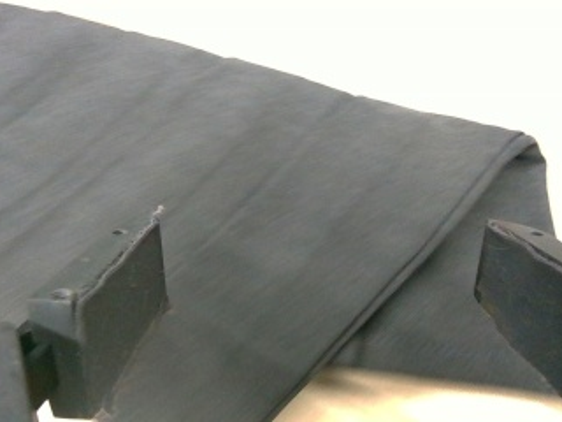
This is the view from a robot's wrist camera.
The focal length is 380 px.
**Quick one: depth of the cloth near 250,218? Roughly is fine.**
around 163 millimetres

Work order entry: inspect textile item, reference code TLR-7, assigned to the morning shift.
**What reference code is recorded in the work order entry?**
The recorded reference code is TLR-7.

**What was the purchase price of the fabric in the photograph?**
The purchase price of the fabric cannot be determined from the photograph.

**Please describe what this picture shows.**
The picture shows a dark grey piece of fabric with a folded-over section lying on a pale surface, with the dark jaws of a gripper visible at the left and right edges.

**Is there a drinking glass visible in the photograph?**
No, there is not.

